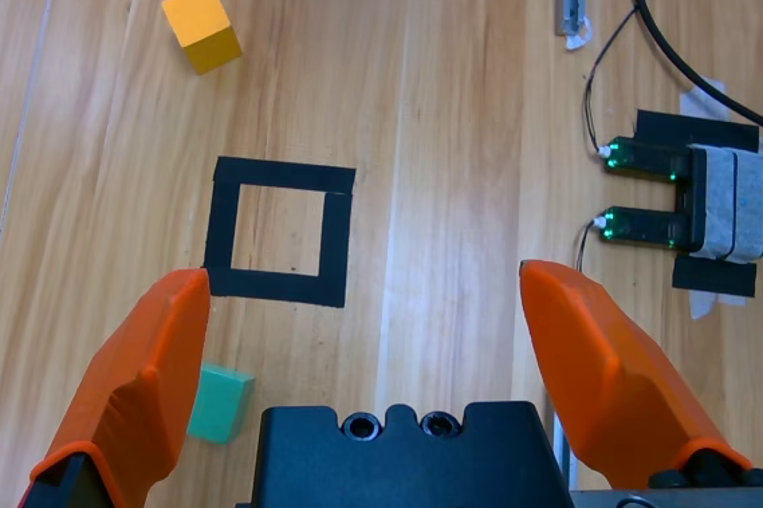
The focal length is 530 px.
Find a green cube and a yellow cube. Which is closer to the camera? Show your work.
Green cube: pixel (224, 390), depth ≈ 32.2 cm
Yellow cube: pixel (195, 12), depth ≈ 36.7 cm
Comparison: 32.2 < 36.7
Closer to the camera: green cube
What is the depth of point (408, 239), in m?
0.375
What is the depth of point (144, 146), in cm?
39.3
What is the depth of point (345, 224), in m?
0.379
